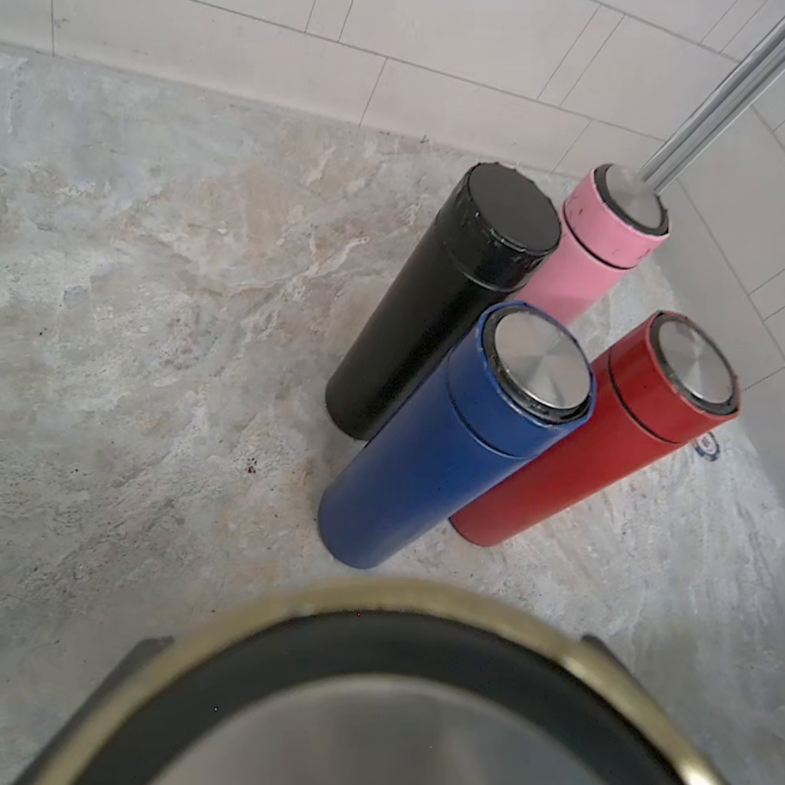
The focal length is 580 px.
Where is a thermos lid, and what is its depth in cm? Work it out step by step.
Location: (498, 217)
Edges: (456, 187), (538, 263)
Span in pixels = sqrt((538 - 456)**2 + (263 - 187)**2) = 112 px
Real span ~ 5.7 cm
Depth = focal length * real span / span in pixels = 580 * 5.7 / 112 = 29.5 cm
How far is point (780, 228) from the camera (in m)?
0.69
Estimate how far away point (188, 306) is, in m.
0.46
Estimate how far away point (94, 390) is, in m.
0.40
